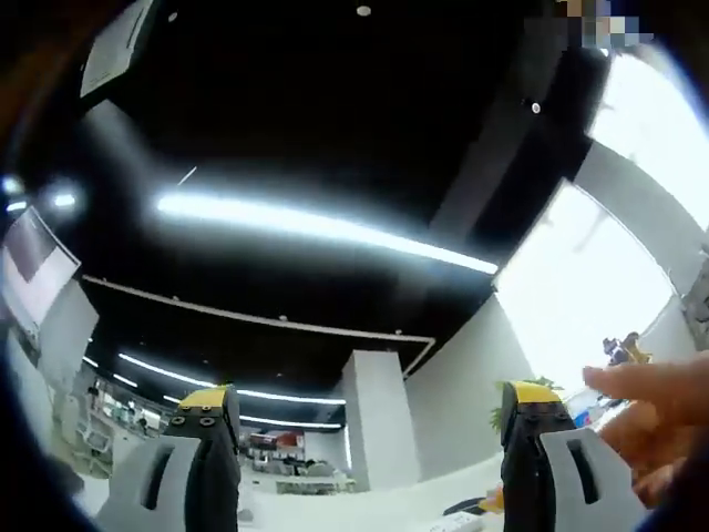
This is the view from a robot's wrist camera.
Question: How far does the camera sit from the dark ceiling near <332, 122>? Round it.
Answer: 138 cm

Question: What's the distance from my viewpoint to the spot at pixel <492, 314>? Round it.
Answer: 233 cm

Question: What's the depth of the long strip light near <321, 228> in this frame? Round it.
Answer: 151 cm

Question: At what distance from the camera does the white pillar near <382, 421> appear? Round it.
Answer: 257 cm

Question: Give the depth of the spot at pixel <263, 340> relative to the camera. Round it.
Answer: 303 cm

